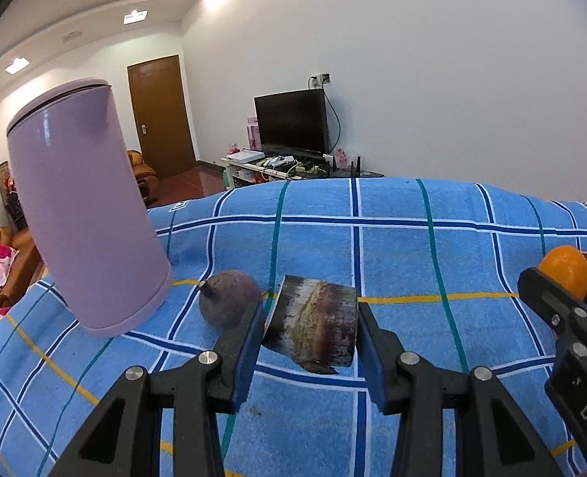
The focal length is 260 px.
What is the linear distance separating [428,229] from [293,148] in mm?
1733

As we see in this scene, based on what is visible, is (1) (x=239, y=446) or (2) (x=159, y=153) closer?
(1) (x=239, y=446)

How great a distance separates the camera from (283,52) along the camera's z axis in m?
1.651

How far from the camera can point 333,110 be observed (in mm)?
1485

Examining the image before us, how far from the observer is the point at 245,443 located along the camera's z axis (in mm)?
112

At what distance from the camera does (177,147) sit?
150.02 inches

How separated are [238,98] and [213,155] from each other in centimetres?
129.0

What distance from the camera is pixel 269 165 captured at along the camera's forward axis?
1.834 m

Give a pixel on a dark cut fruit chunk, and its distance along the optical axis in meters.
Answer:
[314, 323], 0.094 meters

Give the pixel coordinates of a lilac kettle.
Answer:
(84, 206)

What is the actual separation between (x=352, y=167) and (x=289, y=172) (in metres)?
0.459

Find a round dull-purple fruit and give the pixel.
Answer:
[229, 298]

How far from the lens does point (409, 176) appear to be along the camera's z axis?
1336 millimetres

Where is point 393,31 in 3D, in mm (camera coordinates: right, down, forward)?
(526, -1136, 970)

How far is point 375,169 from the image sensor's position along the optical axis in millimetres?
1514

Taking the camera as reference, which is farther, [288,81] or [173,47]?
[173,47]

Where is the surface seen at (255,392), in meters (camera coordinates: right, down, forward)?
(-0.026, 0.100, 0.143)

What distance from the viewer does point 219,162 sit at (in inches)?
135.06

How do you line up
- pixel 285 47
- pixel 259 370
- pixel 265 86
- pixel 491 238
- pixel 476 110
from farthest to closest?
pixel 265 86 → pixel 285 47 → pixel 476 110 → pixel 491 238 → pixel 259 370

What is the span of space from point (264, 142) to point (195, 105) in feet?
7.465
